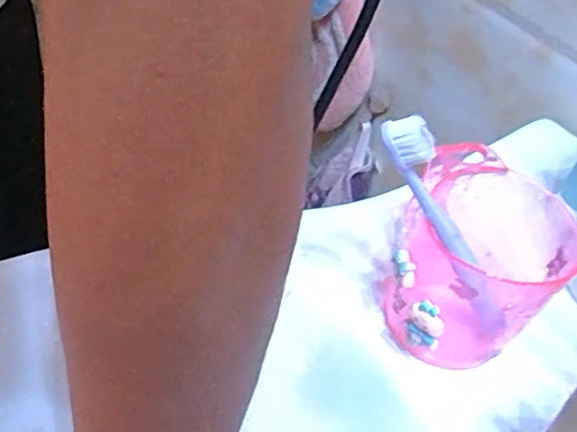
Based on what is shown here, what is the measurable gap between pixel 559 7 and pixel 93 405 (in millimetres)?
408

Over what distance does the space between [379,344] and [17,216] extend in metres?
0.314

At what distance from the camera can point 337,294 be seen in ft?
1.199

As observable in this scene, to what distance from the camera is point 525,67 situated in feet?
1.604

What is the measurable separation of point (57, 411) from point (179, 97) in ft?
1.000

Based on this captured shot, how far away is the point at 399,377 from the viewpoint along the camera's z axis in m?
0.339

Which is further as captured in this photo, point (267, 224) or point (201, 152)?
point (267, 224)

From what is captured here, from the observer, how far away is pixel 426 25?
1.798ft

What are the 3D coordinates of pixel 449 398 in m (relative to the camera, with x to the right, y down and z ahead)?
(0.083, 0.098, 0.335)

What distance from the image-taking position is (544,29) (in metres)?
0.466

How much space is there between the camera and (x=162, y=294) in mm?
160

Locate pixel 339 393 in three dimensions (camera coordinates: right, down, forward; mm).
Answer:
(27, 102, 350)

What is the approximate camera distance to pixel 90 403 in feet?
0.666

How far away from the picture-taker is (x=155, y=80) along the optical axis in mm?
137

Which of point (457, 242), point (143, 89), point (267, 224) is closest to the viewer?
point (143, 89)

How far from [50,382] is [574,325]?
12.52 inches

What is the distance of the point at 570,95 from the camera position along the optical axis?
0.468 metres

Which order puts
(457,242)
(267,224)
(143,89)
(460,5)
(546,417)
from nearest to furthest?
(143,89) < (267,224) < (457,242) < (546,417) < (460,5)

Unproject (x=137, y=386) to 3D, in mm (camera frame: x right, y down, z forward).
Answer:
(-48, 54, 184)

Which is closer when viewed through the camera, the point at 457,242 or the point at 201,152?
the point at 201,152

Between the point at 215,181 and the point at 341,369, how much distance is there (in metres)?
0.227

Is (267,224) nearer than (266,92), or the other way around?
(266,92)

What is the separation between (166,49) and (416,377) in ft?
0.852
